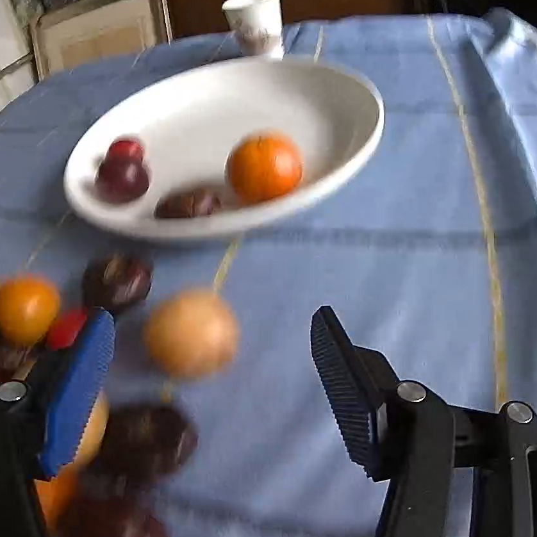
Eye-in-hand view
Towing the paper cup and the red apple away from the lens together, is the red apple the trailing one? Answer: yes
Would a gripper entering from the right border of the photo reach the red apple sooner than one entering from the left border? Answer: no
If the red apple were pushed straight toward the paper cup, which way would it move from the camera's view, left or right? Answer: right
If the red apple and the paper cup were lined up directly in front of the lens without changing how far each is from it, which would be at least partly hidden, the red apple or the paper cup? Answer: the paper cup
